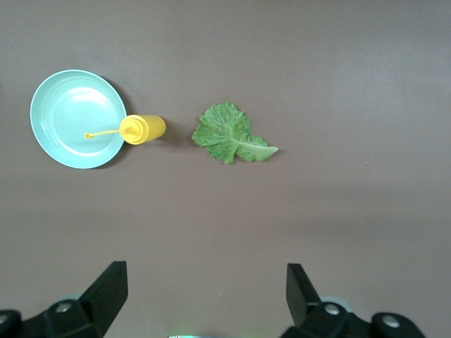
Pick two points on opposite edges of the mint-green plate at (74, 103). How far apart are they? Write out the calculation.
Physical size ≈ 20.1 cm
Opposite edges: (72, 167), (82, 70)
Size in pixels = sqrt((82 - 72)^2 + (167 - 70)^2) = 98 px
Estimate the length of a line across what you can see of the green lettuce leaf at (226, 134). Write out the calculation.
Physical size ≈ 13.9 cm
Opposite edges: (205, 112), (251, 161)
Size in pixels = sqrt((251 - 205)^2 + (161 - 112)^2) = 67 px
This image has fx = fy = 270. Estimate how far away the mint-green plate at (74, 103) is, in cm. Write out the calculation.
Depth = focal length * physical size / size in pixels = 270 * 20.1 / 98 = 55.4 cm
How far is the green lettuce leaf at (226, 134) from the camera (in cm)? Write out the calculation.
Depth = focal length * physical size / size in pixels = 270 * 13.9 / 67 = 56.0 cm
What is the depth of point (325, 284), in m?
0.64
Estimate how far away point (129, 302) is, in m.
0.66
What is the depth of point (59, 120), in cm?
57.2
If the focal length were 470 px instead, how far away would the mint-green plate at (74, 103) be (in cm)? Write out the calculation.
Depth = focal length * physical size / size in pixels = 470 * 20.1 / 98 = 96.4 cm
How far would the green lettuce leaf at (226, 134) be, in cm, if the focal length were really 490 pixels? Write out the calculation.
Depth = focal length * physical size / size in pixels = 490 * 13.9 / 67 = 101.7 cm
